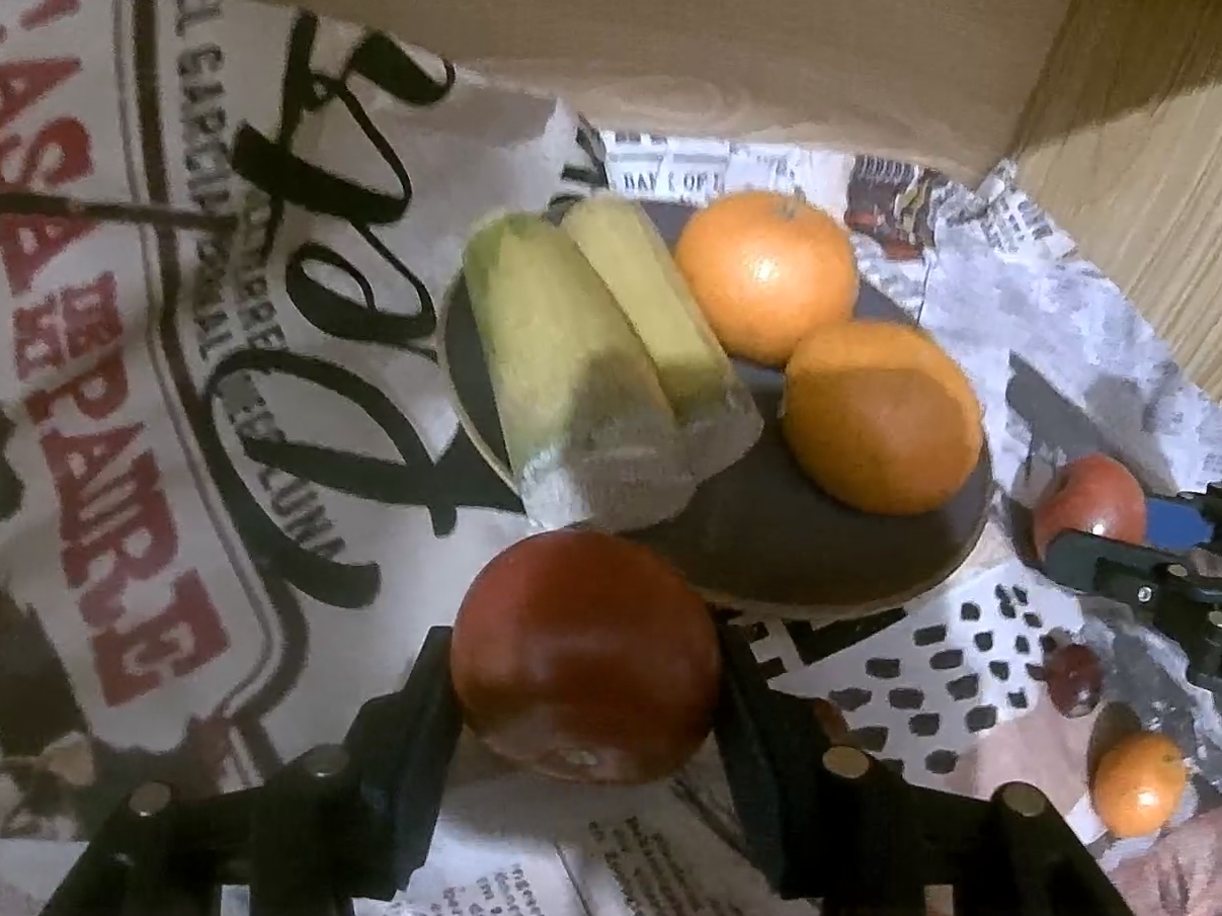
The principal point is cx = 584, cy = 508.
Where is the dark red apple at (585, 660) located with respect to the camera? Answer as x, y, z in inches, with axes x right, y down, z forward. (0.0, 1.0, 3.5)
